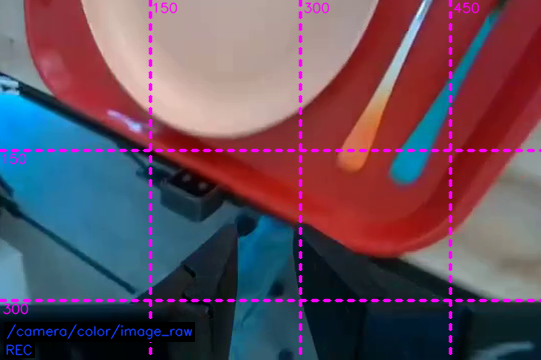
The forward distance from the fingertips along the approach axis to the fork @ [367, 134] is 5.8 inches.
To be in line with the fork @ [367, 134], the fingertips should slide 3.5 inches right.
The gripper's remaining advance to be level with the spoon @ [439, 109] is 5.0 inches.
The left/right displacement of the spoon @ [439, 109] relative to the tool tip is 4.9 inches right.
